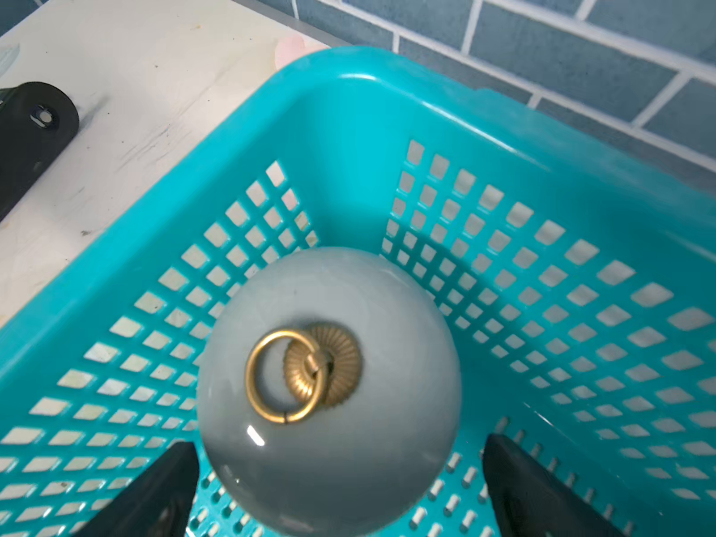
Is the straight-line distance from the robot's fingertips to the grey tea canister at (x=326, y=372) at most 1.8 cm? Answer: nope
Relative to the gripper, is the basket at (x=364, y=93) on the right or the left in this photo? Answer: right
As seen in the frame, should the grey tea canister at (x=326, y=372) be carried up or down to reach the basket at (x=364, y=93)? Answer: up
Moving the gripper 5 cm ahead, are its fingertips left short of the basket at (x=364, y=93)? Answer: yep
